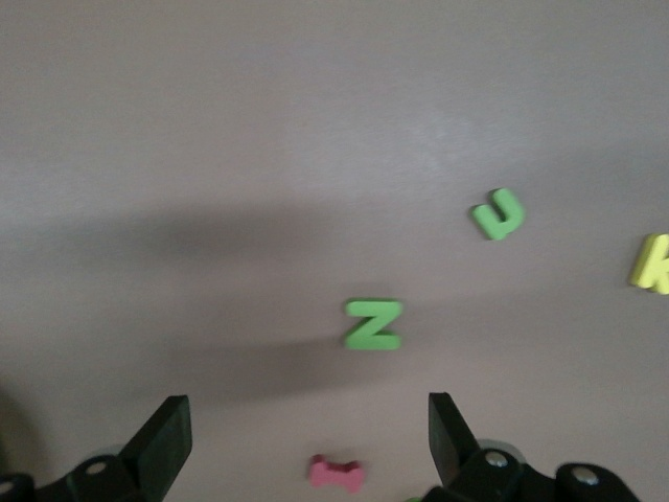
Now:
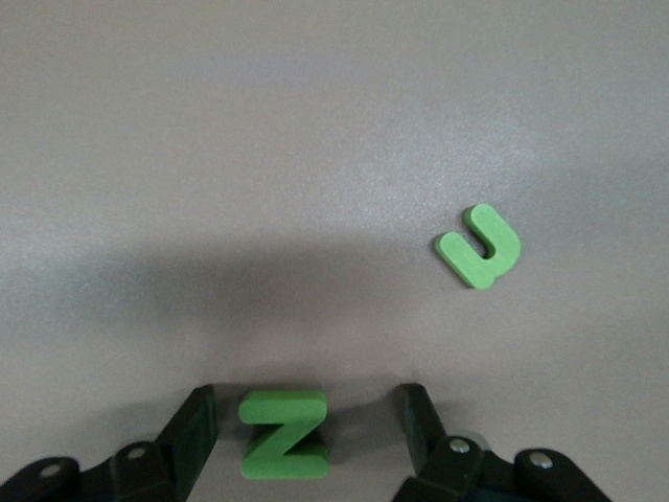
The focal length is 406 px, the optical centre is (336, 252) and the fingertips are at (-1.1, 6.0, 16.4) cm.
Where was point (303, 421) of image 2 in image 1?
[387, 314]
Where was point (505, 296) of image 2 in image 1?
[514, 245]
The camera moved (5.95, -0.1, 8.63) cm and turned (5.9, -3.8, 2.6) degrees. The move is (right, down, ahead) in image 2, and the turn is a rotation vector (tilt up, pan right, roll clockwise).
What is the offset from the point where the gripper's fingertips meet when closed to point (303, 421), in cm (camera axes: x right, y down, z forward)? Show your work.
In image 1: (387, 314)
Lens distortion: small
With the camera's turn undone = (387, 314) rotated by (-5.9, 3.8, -2.6) degrees = (420, 355)
Parallax in x = 420 - 303 = 117 px
Pixels from centre = 420 - 336 = 84 px
Depth = (focal length * move right - pixels from centre * move ahead) / parallax = (406 * 5.95 - 84 * 8.63) / 117 = (2415.7 - 724.92) / 117 = 1690.78 / 117 = 14.5 cm
Right of the camera = (x - centre x) * depth / focal length = (303 - 336) * 14.5 / 406 = -1.2 cm
Down from the camera = (y - centre y) * depth / focal length = (421 - 252) * 14.5 / 406 = 6.0 cm
From the fingertips = (right, down, depth) - fingertips = (-1.2, 6.0, 14.5) - (-1.1, 6.0, 16.4) = (-0.1, 0.0, -1.9) cm
Would the fingertips close on that exact spot? yes
